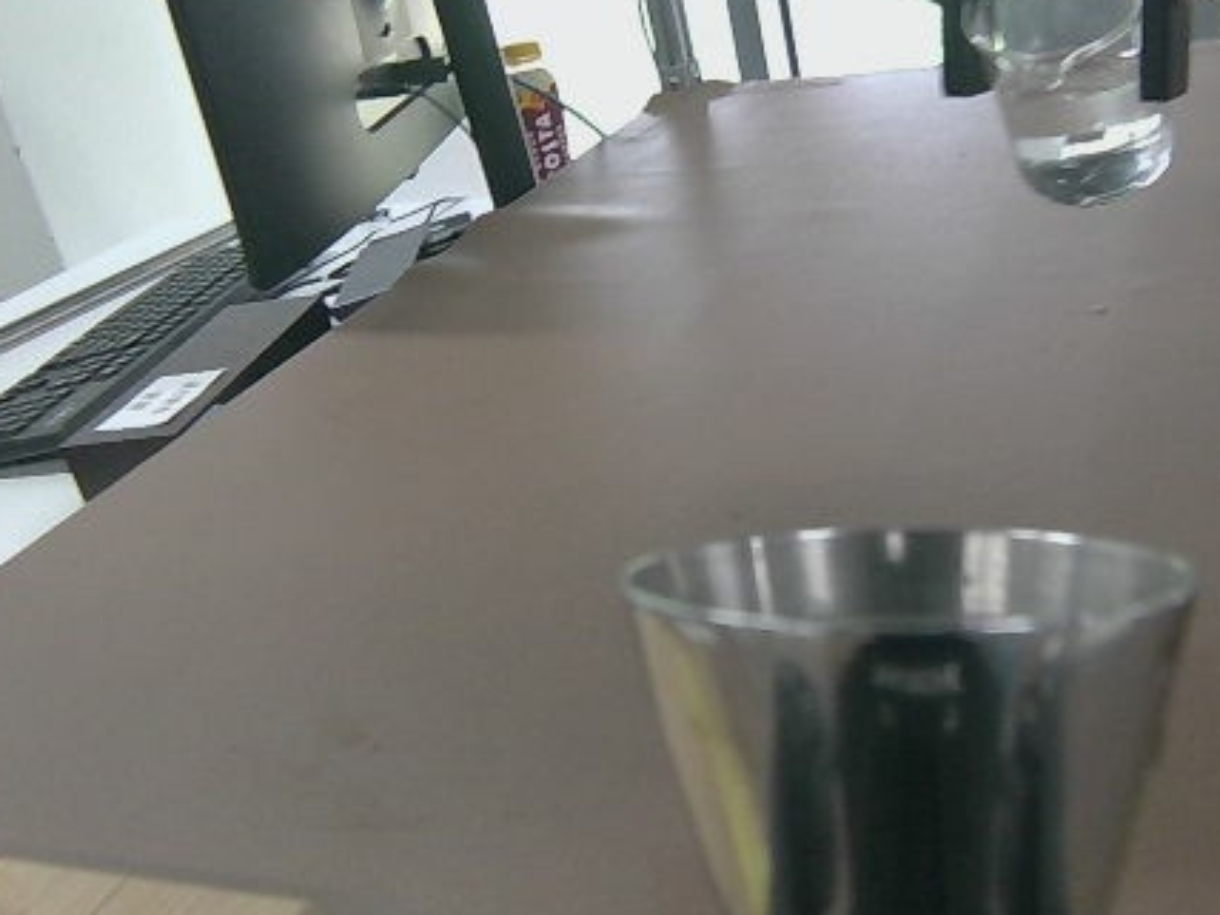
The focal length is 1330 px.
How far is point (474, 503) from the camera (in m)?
0.588
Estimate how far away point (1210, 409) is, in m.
0.558
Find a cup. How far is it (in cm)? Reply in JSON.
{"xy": [913, 716], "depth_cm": 10.1}
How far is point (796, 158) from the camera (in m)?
1.024
